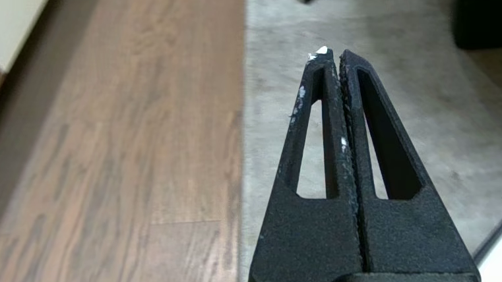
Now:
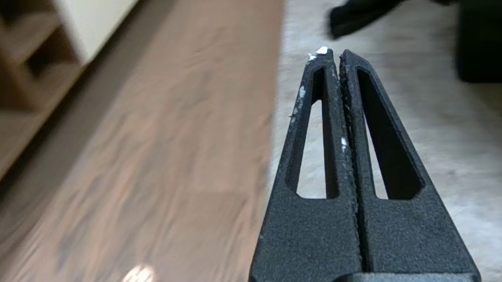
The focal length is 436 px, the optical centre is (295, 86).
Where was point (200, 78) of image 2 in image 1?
[151, 67]
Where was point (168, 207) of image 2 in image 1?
[127, 249]
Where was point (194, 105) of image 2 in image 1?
[147, 105]
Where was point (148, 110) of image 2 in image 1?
[93, 117]
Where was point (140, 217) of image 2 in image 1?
[95, 264]
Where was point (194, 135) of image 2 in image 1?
[150, 147]
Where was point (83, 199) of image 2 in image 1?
[25, 247]
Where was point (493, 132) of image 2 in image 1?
[500, 115]
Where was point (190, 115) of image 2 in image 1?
[144, 120]
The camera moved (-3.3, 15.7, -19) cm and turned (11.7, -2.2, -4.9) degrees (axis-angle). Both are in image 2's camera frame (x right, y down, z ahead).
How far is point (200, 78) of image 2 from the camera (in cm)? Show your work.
In image 1: (151, 67)
Lens distortion: small
Without the rotation = (151, 67) rotated by (-11.7, 2.2, 4.9) degrees = (166, 145)
Disparity in y = 145 - 78 = 67 px
Pixels from centre = 145 - 86 = 59 px
Depth = (focal length · move down - pixels from centre · move ahead) / disparity = (436 · 15.7 - 59 · (-19)) / 67 = (6845.2 - (-1121)) / 67 = 7966.2 / 67 = 118.9 cm
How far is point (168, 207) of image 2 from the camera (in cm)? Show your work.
In image 1: (127, 249)
Lens distortion: small
Without the rotation = (127, 249) rotated by (-11.7, 2.2, 4.9) degrees = (112, 340)
Disparity in y = 340 - 207 = 133 px
Pixels from centre = 340 - 86 = 254 px
Depth = (focal length · move down - pixels from centre · move ahead) / disparity = (436 · 15.7 - 254 · (-19)) / 133 = (6845.2 - (-4826)) / 133 = 11671.2 / 133 = 87.8 cm
